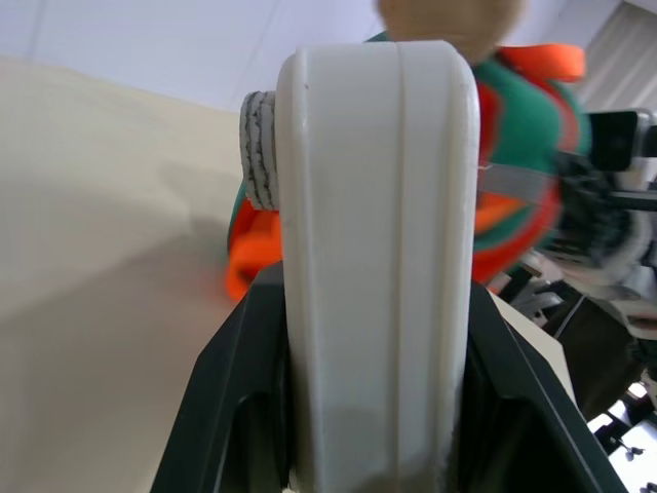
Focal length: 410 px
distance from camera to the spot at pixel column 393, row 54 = 62 millimetres
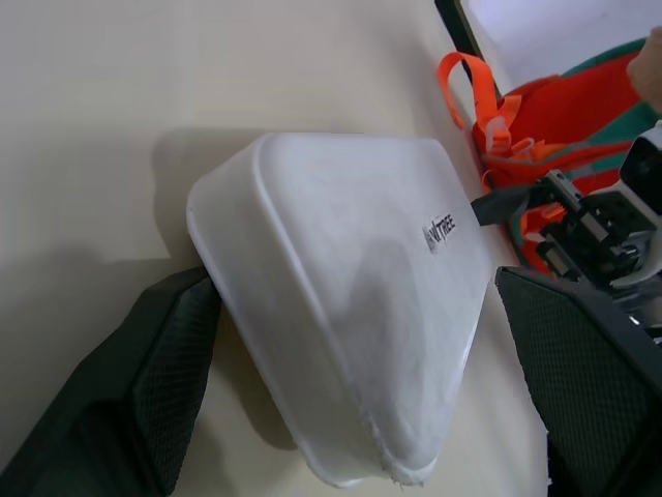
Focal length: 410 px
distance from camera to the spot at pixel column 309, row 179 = 84 millimetres
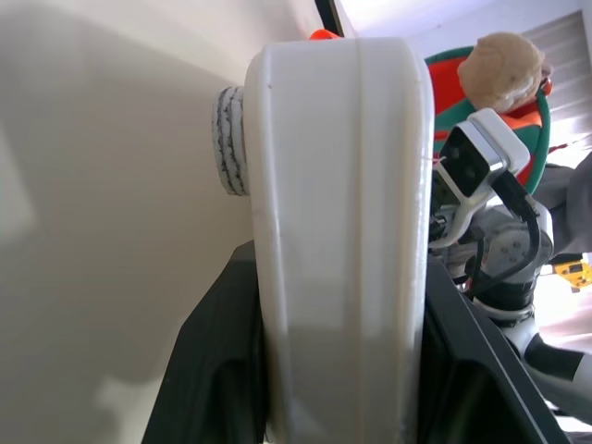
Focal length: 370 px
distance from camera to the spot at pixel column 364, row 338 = 61 millimetres
